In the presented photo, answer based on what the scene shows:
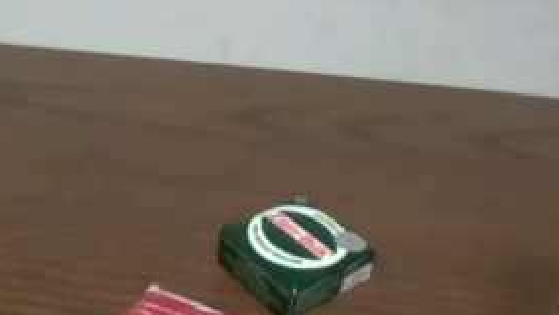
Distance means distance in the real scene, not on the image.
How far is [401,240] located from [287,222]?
3.34 inches

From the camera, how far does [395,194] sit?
45.8 centimetres

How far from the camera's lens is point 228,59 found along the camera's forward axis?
0.621 metres

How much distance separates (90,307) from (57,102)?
9.54 inches

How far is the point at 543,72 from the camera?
611 millimetres

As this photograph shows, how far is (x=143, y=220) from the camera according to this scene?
410mm

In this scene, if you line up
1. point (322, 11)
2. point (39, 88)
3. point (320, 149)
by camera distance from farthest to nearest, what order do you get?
point (322, 11) > point (39, 88) > point (320, 149)

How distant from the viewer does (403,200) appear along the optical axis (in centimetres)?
45.1

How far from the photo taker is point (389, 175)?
1.569 ft

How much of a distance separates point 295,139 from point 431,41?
17.9cm

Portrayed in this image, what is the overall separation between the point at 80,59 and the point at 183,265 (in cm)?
30.6

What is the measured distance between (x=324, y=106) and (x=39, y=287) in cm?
29.4

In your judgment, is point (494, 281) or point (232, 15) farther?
point (232, 15)

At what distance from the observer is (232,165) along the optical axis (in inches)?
18.61

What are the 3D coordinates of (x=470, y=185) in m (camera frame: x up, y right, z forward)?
(-0.021, 0.138, 0.473)

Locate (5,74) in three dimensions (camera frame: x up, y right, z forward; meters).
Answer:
(0.071, -0.235, 0.572)

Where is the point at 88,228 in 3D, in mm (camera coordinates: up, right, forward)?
(-43, -114, 398)

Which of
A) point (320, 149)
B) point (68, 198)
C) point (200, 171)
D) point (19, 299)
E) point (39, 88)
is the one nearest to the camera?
point (19, 299)

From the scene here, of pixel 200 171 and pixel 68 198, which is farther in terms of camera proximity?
pixel 200 171

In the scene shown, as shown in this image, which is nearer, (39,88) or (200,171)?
(200,171)

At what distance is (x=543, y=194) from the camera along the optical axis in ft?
1.552

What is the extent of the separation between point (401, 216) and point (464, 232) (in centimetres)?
4.2

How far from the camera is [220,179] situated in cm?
45.6
